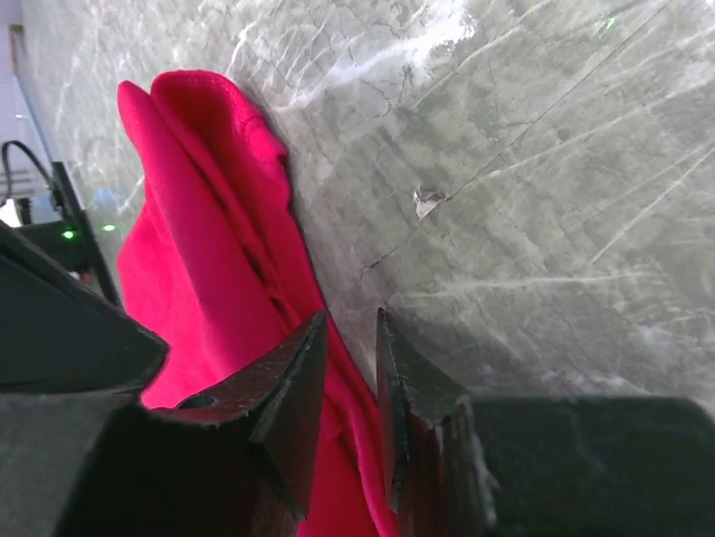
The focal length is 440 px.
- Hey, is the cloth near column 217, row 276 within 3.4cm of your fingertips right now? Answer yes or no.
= No
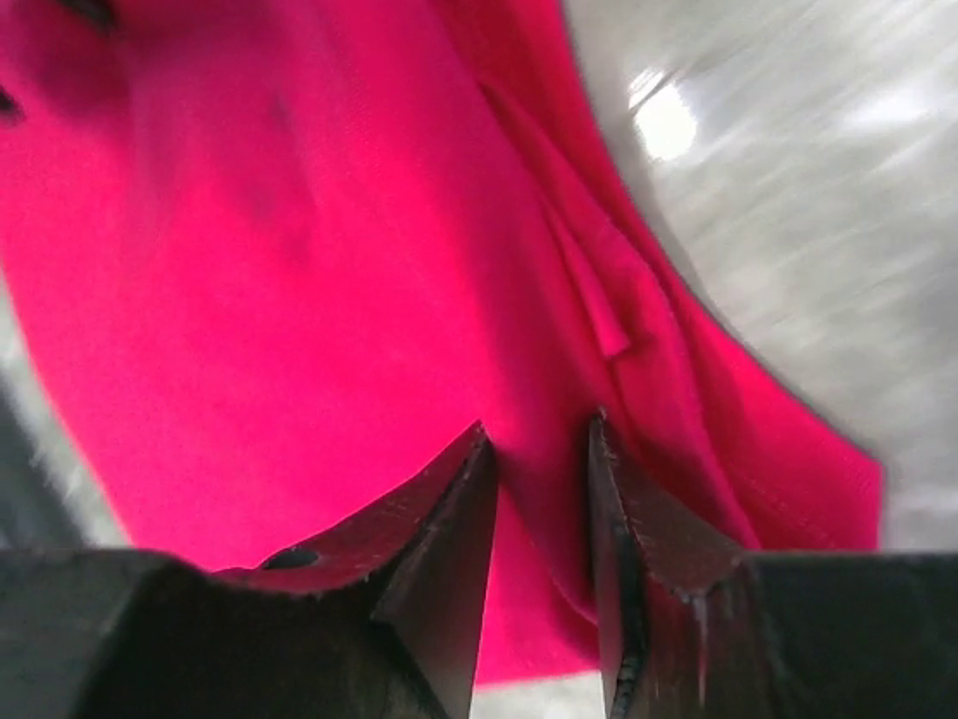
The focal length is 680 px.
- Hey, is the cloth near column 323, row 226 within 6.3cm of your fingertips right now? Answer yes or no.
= No
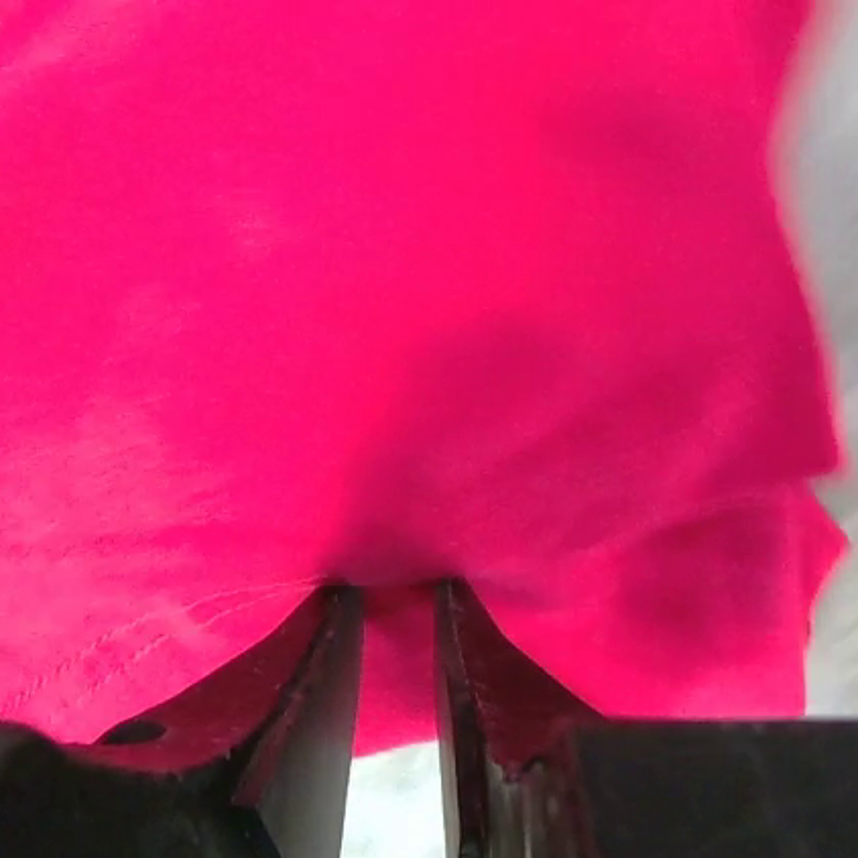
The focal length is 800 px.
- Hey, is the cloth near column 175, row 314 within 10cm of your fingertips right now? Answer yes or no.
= Yes
